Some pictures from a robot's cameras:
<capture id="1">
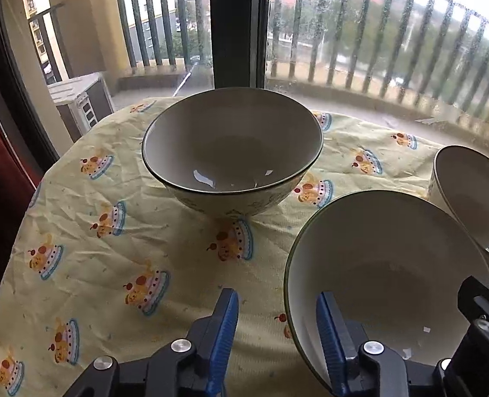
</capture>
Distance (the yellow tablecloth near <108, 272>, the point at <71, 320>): 2.1 inches
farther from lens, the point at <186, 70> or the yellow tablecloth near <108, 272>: the point at <186, 70>
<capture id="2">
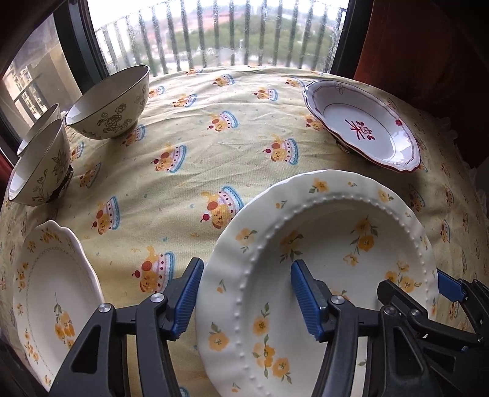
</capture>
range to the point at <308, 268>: 5.0 inches
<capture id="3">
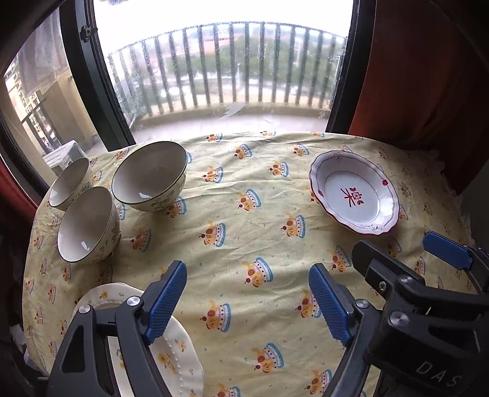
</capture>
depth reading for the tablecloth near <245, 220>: 10.9 inches
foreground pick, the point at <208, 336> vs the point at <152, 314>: the point at <152, 314>
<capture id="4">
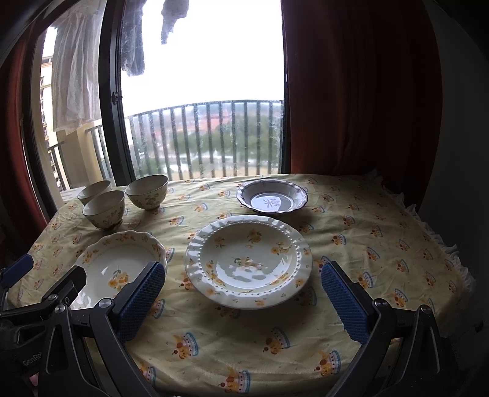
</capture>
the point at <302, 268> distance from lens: 10.5 inches
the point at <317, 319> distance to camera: 8.6 inches
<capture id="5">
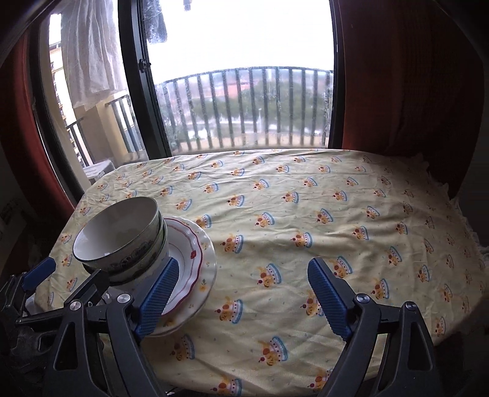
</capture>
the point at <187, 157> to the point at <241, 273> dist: 17.6 inches
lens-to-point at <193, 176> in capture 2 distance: 6.6 inches
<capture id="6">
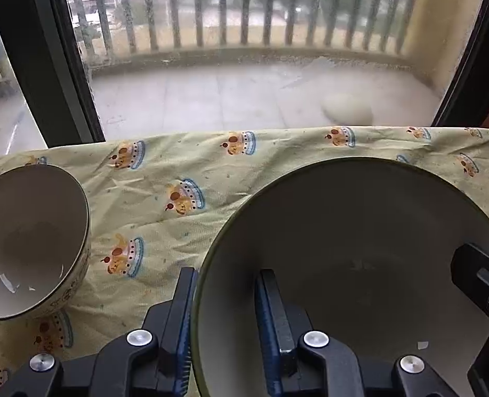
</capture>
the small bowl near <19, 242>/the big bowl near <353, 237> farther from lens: the small bowl
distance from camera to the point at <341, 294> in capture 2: 4.7 inches
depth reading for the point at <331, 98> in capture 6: 22.2 inches
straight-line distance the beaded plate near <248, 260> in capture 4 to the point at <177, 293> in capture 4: 5.2 inches
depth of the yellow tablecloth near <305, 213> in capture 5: 14.0 inches
